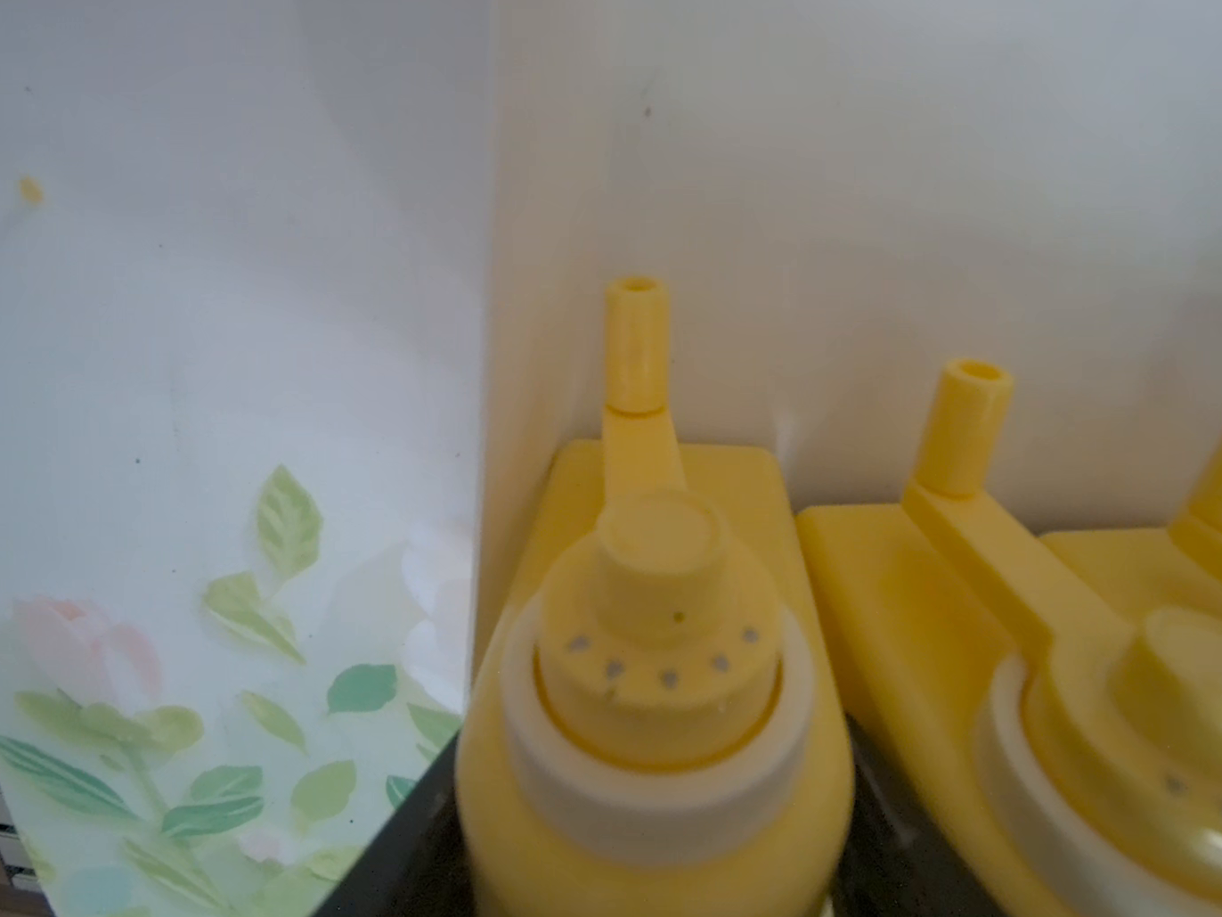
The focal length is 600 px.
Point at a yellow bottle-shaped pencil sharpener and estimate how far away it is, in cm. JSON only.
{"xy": [1102, 747], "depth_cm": 6.1}
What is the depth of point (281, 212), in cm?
11.4
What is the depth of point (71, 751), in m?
0.191
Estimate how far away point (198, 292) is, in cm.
12.2
